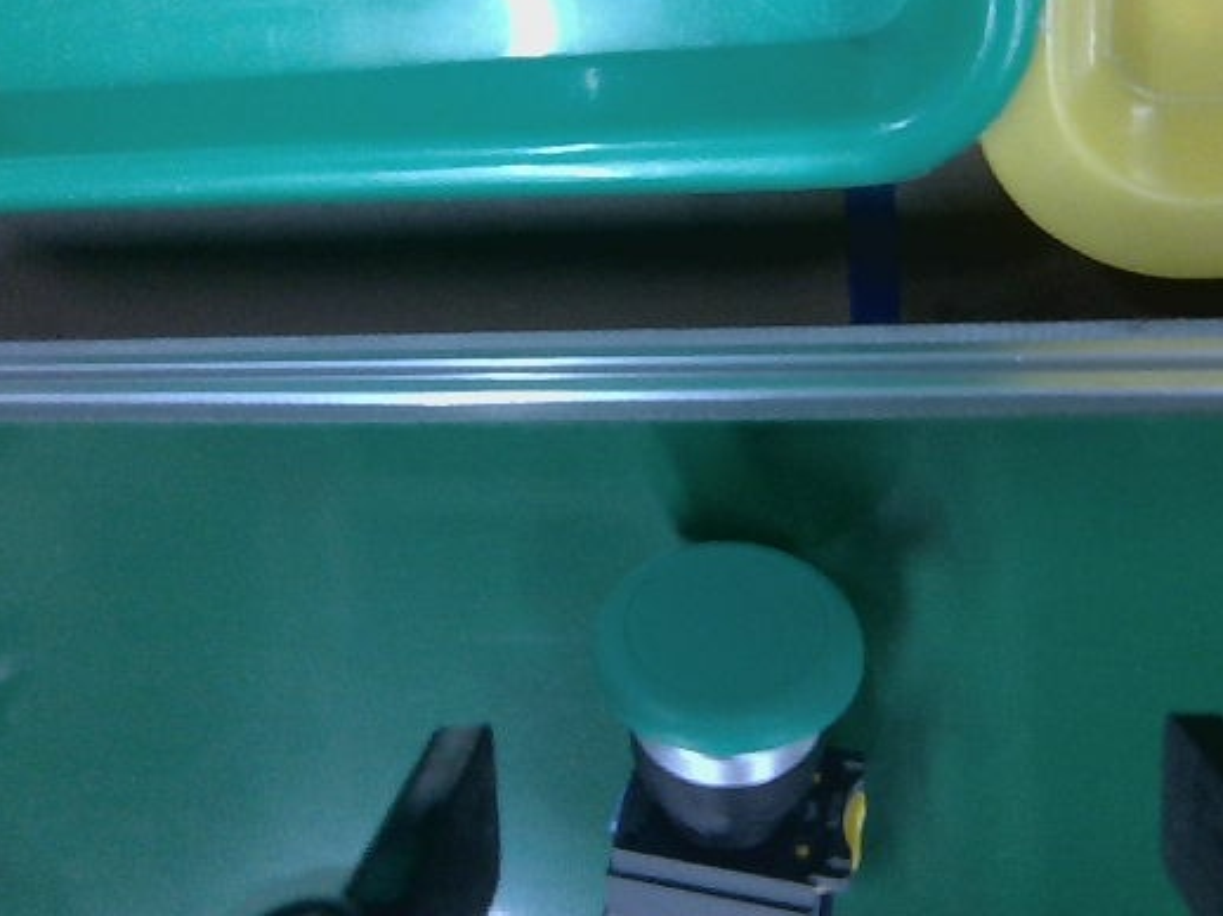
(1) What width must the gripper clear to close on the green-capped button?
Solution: 3.9 centimeters
